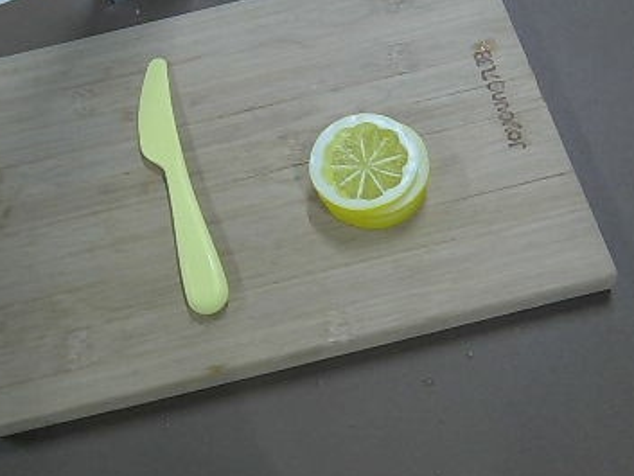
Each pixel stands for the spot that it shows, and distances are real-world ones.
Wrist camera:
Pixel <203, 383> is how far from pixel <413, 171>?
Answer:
Approximately 15.3 cm.
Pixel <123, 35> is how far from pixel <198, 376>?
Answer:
Approximately 23.1 cm.
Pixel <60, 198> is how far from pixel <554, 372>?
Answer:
Approximately 28.4 cm.
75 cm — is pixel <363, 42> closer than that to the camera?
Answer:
Yes.
